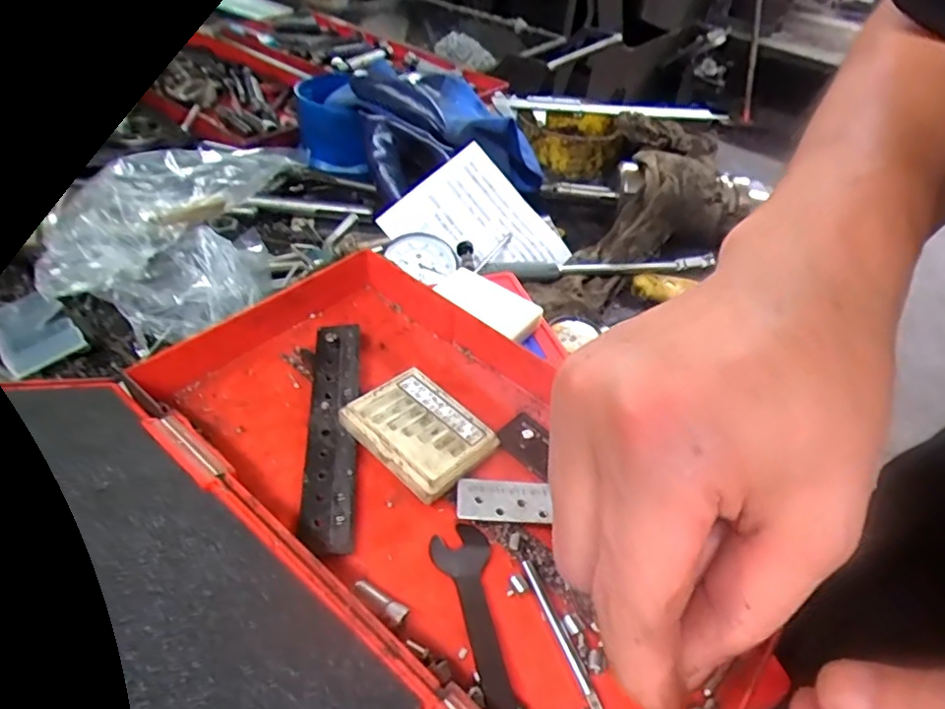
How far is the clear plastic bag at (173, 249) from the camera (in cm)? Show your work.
Edge pixels: (34, 273), (269, 273)
Actual size ≈ 17.0 cm
Size in pixels = 269 − 34 = 235 px
Focal length ≈ 610 px
Distance = focal length × actual size ÷ size in pixels = 610 × 17.0 ÷ 235 = 44.1 cm
